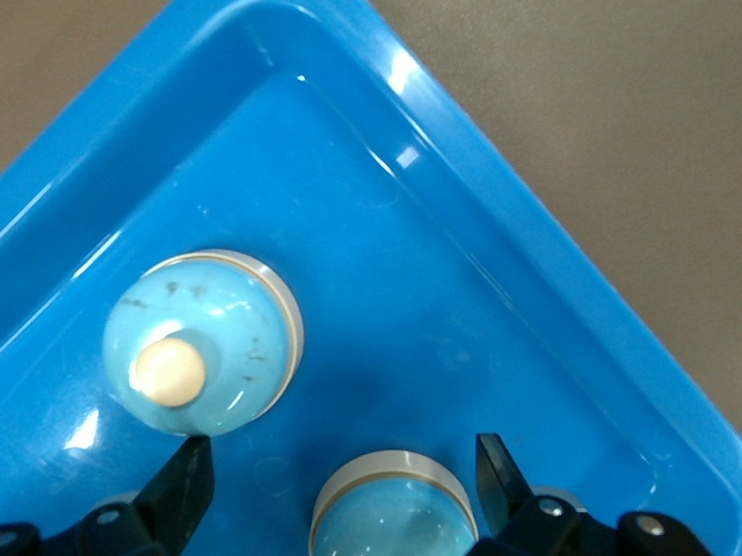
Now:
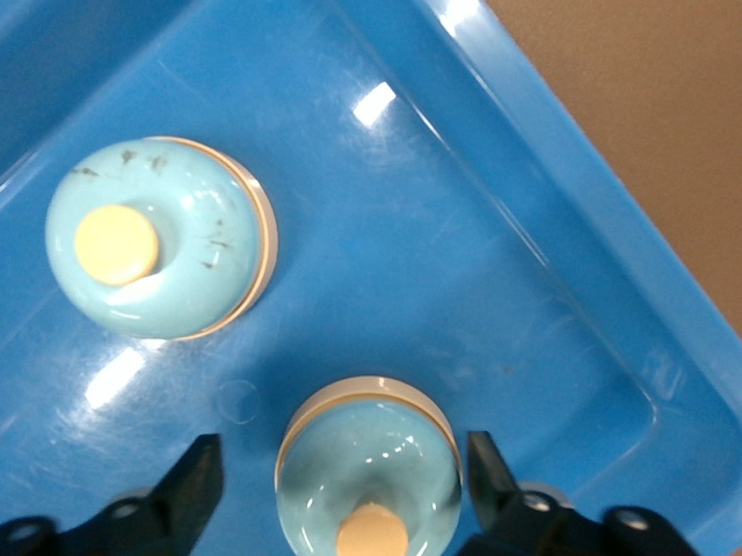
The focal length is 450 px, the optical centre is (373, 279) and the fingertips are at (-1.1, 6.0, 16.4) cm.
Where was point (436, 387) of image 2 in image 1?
[455, 457]
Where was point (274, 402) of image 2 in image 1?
[304, 476]
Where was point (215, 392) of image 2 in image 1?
[252, 468]
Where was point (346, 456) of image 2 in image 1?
[373, 534]
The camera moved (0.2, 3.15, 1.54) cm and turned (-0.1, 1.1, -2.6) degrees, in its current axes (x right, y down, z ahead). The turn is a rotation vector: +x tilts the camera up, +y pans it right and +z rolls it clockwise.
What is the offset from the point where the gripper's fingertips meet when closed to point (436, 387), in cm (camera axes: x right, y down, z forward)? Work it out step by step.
Match in image 1: (455, 457)
Lens distortion: small
Without the rotation = (455, 457) rotated by (0.1, -1.1, 2.6) degrees = (438, 459)
Disparity in y = 459 - 387 = 72 px
Pixels from centre = 459 - 279 = 180 px
Depth = (focal length * move down - pixels from centre * move ahead) / disparity = (450 * 3.15 - 180 * 1.54) / 72 = (1417.5 - 277.2) / 72 = 1140.3 / 72 = 15.8 cm
Right of the camera = (x - centre x) * depth / focal length = (436 - 373) * 15.8 / 450 = 2.2 cm
Down from the camera = (y - centre y) * depth / focal length = (387 - 279) * 15.8 / 450 = 3.8 cm
Offset = (right, down, depth) - fingertips = (2.2, 3.8, 15.8) - (-1.1, 6.0, 16.4) = (3.3, -2.2, -0.6) cm
Between the fingers? no
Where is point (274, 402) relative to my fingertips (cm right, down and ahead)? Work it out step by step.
Match in image 1: (304, 476)
Lens distortion: small
Without the rotation = (304, 476) rotated by (0.1, -1.1, 2.6) degrees = (286, 472)
Disparity in y = 472 - 402 = 70 px
Pixels from centre = 472 - 279 = 193 px
Depth = (focal length * move down - pixels from centre * move ahead) / disparity = (450 * 3.15 - 193 * 1.54) / 70 = (1417.5 - 297.22) / 70 = 1120.28 / 70 = 16.0 cm
Right of the camera = (x - centre x) * depth / focal length = (274 - 373) * 16.0 / 450 = -3.5 cm
Down from the camera = (y - centre y) * depth / focal length = (402 - 279) * 16.0 / 450 = 4.4 cm
Offset = (right, down, depth) - fingertips = (-3.5, 4.4, 16.0) - (-1.1, 6.0, 16.4) = (-2.4, -1.6, -0.4) cm
Between the fingers? maybe
